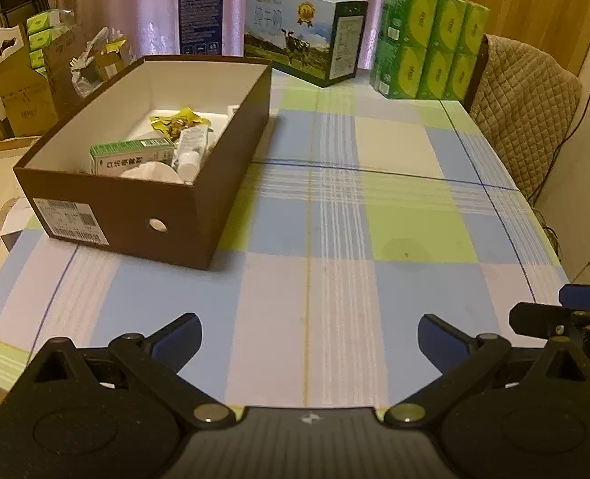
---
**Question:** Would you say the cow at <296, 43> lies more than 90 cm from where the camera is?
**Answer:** No

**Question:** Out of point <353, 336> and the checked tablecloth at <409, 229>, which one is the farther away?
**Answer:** Probably the checked tablecloth at <409, 229>.

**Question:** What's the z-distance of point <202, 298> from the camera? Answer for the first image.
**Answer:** It's roughly 33.2 cm from the lens.

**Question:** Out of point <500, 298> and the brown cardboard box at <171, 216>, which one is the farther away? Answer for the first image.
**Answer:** Point <500, 298> is further.

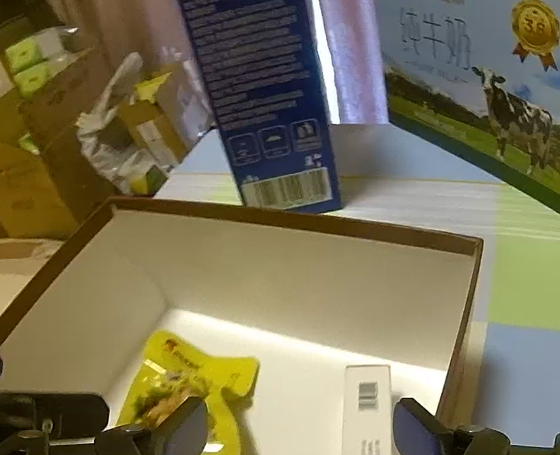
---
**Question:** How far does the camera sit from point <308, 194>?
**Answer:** The camera is 41.8 cm from point <308, 194>.

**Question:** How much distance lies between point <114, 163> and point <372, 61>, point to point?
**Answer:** Around 79.1 cm.

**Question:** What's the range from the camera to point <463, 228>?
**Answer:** It's roughly 38.0 cm from the lens.

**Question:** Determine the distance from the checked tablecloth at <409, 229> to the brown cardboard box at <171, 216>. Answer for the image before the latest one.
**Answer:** Around 29.2 cm.

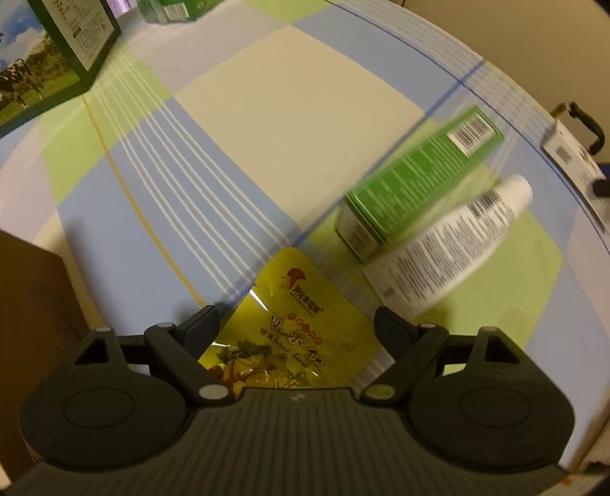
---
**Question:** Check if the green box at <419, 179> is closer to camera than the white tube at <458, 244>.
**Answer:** Yes

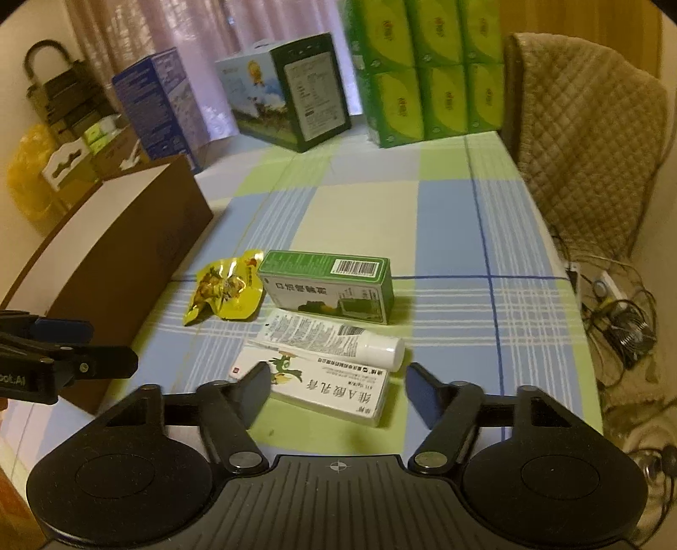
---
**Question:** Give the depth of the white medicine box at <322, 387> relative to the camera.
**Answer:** I'd say 22.8 cm.

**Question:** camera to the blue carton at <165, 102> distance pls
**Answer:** 44.7 cm or so.

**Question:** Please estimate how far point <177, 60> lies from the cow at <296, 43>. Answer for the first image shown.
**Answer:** The distance is about 28.5 cm.

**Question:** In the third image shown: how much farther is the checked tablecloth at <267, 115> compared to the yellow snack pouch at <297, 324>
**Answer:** The gap is 5.2 cm.

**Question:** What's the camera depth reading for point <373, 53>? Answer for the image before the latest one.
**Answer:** It's about 21.9 cm away.

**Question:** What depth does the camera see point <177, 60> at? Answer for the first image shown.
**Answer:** Its depth is about 49.8 cm.

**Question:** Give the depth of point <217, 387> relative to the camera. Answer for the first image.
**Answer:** 27.3 cm.

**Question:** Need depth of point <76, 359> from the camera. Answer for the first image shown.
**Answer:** Point <76, 359> sits about 7.2 cm away.

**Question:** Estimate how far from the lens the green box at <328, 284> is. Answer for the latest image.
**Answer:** Roughly 26.3 cm from the viewpoint.

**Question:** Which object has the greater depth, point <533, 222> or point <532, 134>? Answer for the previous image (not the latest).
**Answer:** Point <532, 134>, by depth.

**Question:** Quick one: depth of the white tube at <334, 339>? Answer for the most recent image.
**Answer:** Roughly 26.6 cm.

